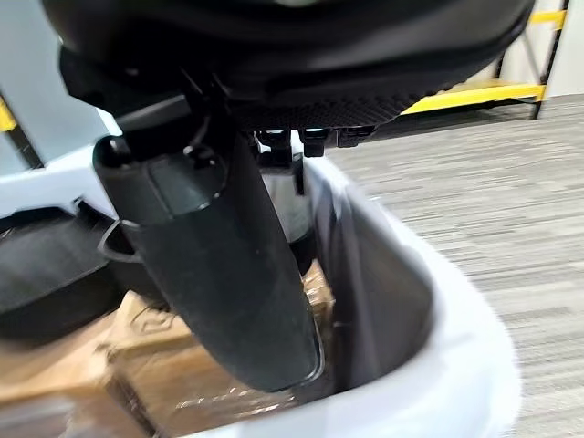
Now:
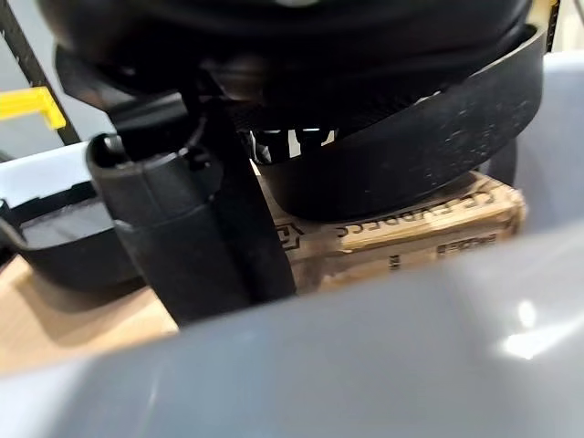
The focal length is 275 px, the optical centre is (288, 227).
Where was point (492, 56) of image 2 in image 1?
on the gripper
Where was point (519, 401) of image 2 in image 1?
out of view
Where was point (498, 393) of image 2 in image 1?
out of view
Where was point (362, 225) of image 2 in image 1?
hidden
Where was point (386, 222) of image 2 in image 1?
hidden
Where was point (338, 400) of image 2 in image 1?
out of view
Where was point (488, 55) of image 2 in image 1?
on the gripper
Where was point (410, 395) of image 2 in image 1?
out of view
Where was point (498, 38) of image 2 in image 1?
on the gripper
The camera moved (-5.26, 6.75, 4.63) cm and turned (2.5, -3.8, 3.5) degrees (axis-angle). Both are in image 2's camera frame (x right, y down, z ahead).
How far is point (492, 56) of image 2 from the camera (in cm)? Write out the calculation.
Same point in image 1: it moves with the camera, so can't triangulate
Depth by eye: about 7.0 cm
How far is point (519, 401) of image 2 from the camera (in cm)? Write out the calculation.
Same point in image 1: out of view, so can't triangulate
Depth by eye: about 6.6 cm
